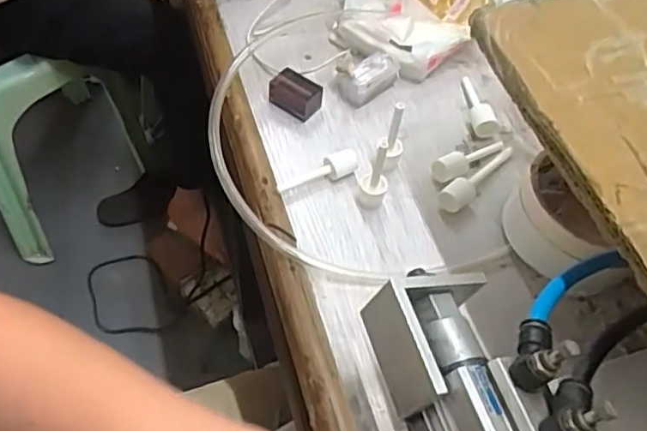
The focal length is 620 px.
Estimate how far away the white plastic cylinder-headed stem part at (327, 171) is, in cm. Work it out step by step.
Endpoints: (277, 188), (358, 159)
True size: about 6.4 cm
Apparent size = sqrt((358 - 277)^2 + (188 - 159)^2) = 86 px
Depth = focal length * true size / apparent size = 620 * 6.4 / 86 = 46.1 cm
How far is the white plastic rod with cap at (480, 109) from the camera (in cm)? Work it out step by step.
Endpoints: (468, 77), (486, 140)
True size: about 5.3 cm
Apparent size = sqrt((486 - 468)^2 + (140 - 77)^2) = 66 px
Depth = focal length * true size / apparent size = 620 * 5.3 / 66 = 49.8 cm
